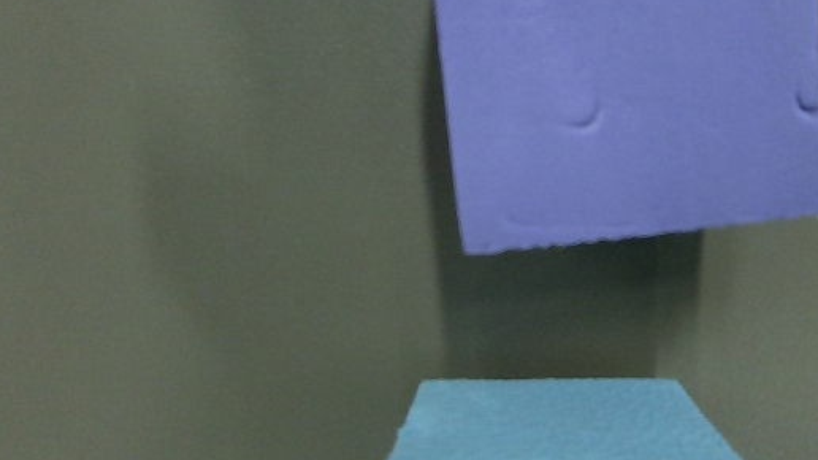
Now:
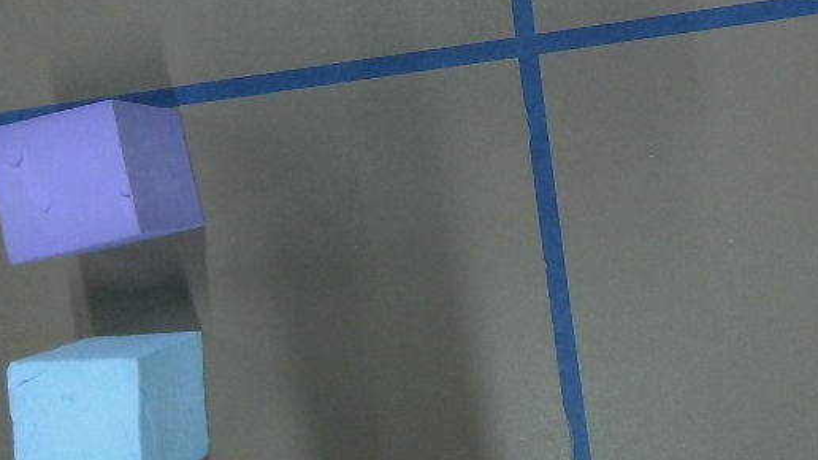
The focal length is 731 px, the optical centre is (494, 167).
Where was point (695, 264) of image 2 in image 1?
out of view
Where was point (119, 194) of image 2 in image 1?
[793, 106]
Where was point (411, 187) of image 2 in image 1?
out of view
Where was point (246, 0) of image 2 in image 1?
out of view
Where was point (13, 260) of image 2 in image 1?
[471, 242]
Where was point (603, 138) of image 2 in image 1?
out of view
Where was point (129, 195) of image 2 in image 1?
out of view
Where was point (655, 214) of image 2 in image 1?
out of view
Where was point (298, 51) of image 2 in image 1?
out of view
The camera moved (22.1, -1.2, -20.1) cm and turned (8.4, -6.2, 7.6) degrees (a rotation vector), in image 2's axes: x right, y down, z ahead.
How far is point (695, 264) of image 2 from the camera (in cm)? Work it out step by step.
Match in image 1: out of view, so can't triangulate
Estimated depth ≈ 35.9 cm
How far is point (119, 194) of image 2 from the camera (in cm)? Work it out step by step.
Match in image 1: (793, 106)
Lens distortion: small
With the camera's turn undone = (793, 106) rotated by (-8.4, 6.2, -7.6) degrees = (884, 167)
Parallax in x = 884 - 119 = 765 px
Pixels from centre = 884 - 494 = 390 px
Depth = (focal length × move right - pixels from centre × move ahead) / parallax = (731 × 22.1 - 390 × (-20.1)) / 765 = (16155.1 - (-7839)) / 765 = 23994.1 / 765 = 31.4 cm
